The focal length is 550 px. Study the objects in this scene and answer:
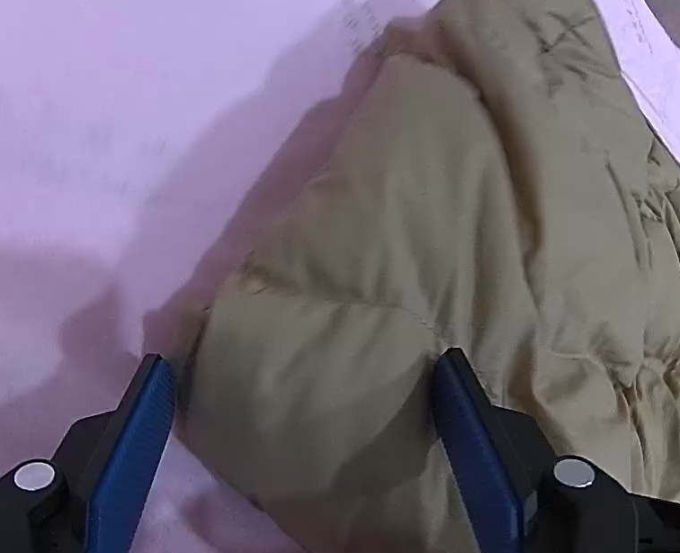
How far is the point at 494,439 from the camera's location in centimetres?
8.8

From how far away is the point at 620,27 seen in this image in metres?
0.503

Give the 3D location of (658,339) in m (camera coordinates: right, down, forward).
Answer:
(0.131, 0.028, 0.202)

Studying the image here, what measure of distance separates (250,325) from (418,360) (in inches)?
1.42

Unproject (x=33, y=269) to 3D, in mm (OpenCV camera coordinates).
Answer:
(-77, 0, 127)

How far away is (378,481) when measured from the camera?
4.49 inches

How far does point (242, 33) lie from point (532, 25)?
0.404 feet

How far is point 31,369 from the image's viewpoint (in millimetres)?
118

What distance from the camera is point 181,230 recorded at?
0.157m

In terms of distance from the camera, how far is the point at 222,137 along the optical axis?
17.8 centimetres

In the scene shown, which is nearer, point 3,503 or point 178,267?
point 3,503

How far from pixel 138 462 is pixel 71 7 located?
0.154 m

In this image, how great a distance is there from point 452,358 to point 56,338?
9.3 centimetres

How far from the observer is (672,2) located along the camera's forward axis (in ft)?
1.975

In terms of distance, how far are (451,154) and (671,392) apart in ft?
0.481

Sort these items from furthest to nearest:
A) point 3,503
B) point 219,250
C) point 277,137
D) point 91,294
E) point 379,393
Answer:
point 277,137
point 219,250
point 91,294
point 379,393
point 3,503

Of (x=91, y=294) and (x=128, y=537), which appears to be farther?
(x=91, y=294)

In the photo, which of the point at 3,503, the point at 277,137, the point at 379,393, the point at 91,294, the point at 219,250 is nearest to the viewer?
the point at 3,503

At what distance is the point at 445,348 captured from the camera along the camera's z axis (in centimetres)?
12.1

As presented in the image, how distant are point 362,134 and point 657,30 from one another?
61.4 cm

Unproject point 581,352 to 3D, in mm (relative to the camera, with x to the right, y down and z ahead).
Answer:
(69, 23, 148)

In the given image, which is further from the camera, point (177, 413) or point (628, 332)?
point (628, 332)

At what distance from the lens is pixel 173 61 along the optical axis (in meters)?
0.177
